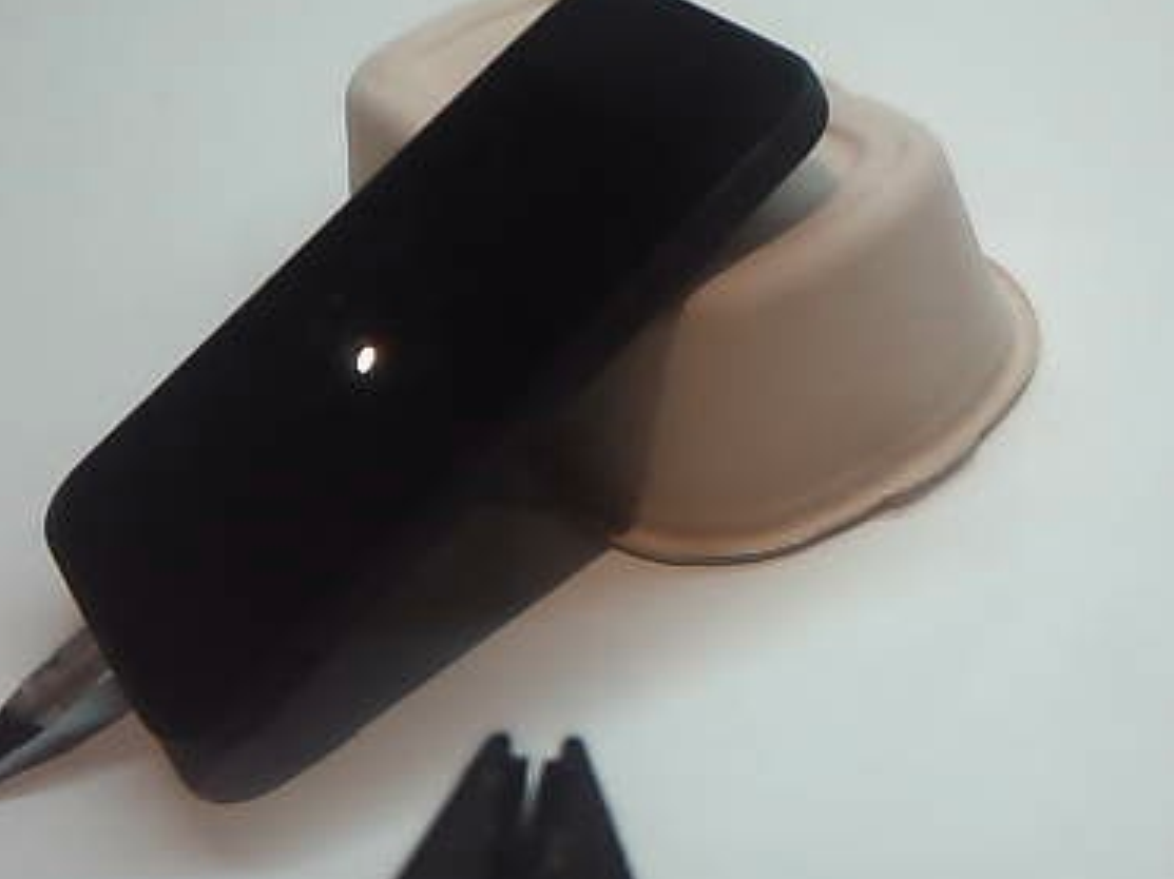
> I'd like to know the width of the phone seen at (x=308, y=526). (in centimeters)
Close to 8.1 centimeters.
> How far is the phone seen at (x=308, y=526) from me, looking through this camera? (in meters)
0.249 meters, roughly.
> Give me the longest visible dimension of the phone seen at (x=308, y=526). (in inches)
Around 6.4 inches long.
